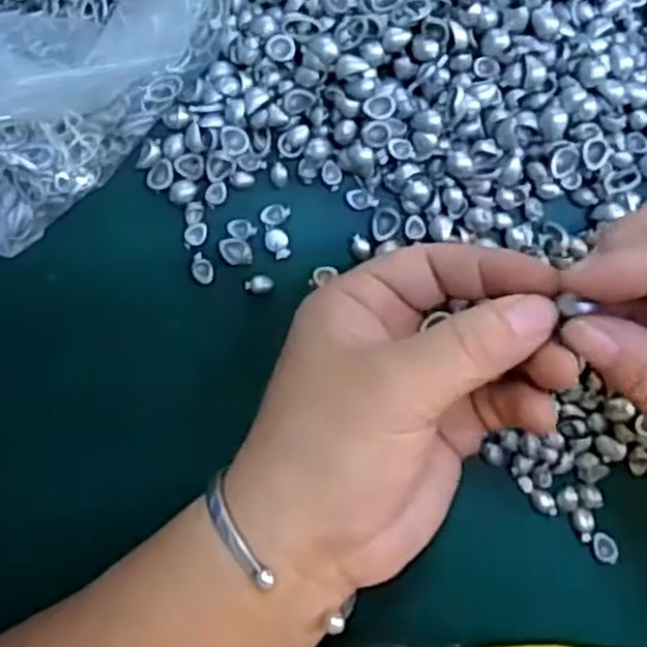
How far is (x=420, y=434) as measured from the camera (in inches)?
9.39

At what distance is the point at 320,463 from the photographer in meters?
0.236

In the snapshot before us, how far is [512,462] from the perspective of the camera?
12.42 inches

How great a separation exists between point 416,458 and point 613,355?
62 mm

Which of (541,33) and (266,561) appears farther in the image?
(541,33)

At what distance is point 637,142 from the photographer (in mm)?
308

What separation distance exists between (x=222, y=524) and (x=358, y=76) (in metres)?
0.163

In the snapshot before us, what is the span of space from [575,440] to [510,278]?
3.48 inches

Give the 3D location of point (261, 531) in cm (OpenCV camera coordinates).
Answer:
(-1.9, 5.7, 24.5)

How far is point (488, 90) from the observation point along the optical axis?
0.300 m

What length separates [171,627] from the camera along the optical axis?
254 millimetres

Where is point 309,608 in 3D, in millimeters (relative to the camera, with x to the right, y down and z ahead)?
(-5, 82, 258)

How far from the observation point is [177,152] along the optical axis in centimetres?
30.6

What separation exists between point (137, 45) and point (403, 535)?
0.195 m

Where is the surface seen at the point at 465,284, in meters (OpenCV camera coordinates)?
(0.044, -0.014, 0.262)

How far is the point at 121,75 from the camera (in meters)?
0.293

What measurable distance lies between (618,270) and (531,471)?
110 millimetres

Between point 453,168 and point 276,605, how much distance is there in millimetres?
160

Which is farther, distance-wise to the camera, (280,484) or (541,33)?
(541,33)

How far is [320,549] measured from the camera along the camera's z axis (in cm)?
24.6
